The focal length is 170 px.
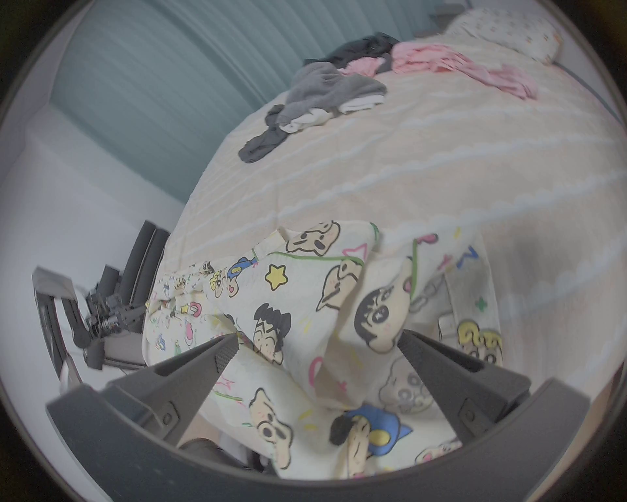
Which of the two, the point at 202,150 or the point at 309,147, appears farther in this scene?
the point at 202,150

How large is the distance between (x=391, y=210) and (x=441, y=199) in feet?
0.155

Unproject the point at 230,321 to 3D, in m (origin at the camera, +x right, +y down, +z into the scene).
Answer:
(-0.096, 0.081, 0.176)

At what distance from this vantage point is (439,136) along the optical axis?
0.145 meters

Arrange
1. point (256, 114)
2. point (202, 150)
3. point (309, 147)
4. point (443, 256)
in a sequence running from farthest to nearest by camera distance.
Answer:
point (202, 150)
point (256, 114)
point (309, 147)
point (443, 256)

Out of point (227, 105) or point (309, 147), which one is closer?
point (309, 147)

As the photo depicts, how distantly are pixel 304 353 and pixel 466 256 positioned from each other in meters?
0.128

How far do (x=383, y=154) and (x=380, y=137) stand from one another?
38 mm

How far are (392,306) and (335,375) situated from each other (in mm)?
54

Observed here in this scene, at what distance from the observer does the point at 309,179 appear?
232 mm

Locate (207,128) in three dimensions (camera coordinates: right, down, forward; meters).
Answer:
(-0.980, -1.142, 1.194)

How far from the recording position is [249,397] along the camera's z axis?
86 mm

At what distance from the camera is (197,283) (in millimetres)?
247

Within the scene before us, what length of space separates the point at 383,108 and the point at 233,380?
405mm

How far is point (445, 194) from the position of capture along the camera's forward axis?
12.3 cm

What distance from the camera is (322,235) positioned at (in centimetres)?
13.9

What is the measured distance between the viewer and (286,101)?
32.8cm

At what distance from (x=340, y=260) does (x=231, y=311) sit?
4.75 inches

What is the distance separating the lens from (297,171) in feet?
0.844

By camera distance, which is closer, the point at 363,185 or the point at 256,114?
the point at 363,185

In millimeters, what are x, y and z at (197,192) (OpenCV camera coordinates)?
(-521, -269, 649)

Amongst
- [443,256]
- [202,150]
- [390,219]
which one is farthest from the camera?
[202,150]

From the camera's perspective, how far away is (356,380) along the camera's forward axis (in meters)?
0.087
